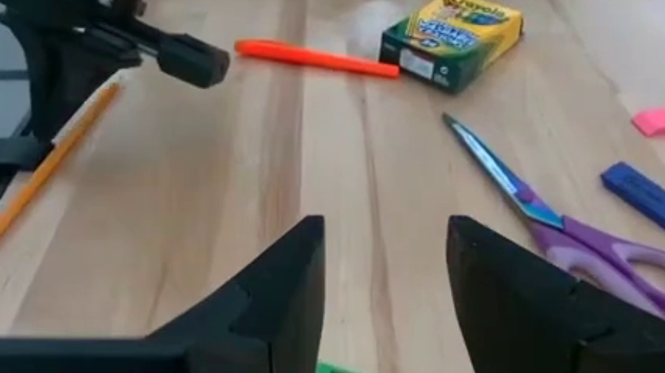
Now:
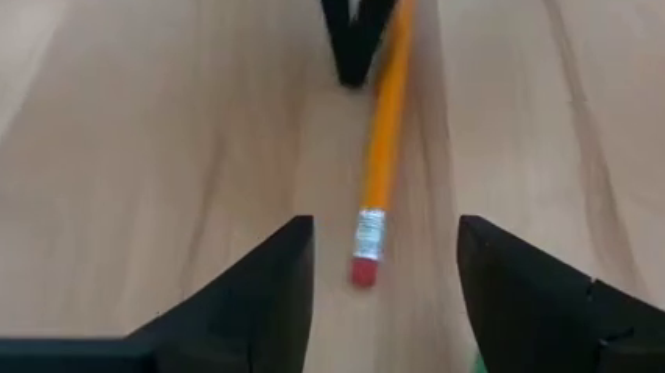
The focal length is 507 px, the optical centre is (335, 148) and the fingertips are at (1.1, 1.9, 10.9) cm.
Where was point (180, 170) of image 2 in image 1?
[142, 280]
